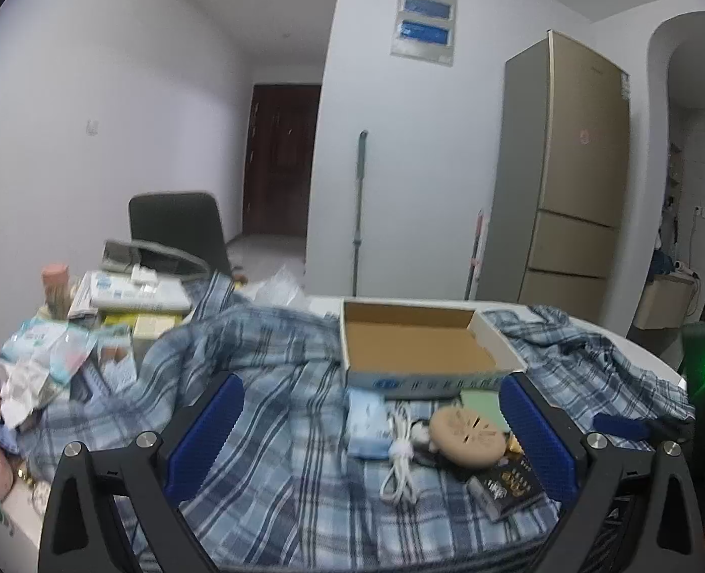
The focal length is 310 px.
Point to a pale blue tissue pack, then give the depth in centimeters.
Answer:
(367, 423), 27.4 centimeters

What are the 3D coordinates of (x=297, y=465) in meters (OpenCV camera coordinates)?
(-0.053, 0.163, 0.247)

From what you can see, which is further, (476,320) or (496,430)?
(476,320)

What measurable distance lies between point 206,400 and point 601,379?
0.545m

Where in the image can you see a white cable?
(400, 453)

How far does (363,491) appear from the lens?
21.5cm

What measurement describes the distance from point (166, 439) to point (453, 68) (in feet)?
5.759

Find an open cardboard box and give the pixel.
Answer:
[418,347]

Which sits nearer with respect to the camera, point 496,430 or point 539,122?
point 496,430

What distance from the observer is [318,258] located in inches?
62.58

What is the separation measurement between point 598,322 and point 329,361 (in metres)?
1.687

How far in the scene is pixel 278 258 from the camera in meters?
3.364

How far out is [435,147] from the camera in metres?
1.406

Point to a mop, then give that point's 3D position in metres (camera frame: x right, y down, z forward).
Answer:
(359, 206), at (0.030, -0.394, 1.496)

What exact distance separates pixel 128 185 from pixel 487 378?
2192 mm

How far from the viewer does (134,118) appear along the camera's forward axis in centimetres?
142.7

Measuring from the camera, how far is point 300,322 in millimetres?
428

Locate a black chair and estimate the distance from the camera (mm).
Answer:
(176, 226), 888 mm

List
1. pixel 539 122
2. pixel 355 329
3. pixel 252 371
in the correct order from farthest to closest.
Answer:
pixel 539 122 > pixel 355 329 > pixel 252 371

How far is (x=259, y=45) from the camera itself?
2.650m

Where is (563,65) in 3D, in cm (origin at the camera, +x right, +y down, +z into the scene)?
(84.7, -91.2, 79.7)

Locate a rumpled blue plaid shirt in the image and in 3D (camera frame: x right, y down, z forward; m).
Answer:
(281, 428), at (-0.069, 0.136, 0.271)

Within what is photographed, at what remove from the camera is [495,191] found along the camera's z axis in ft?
4.786
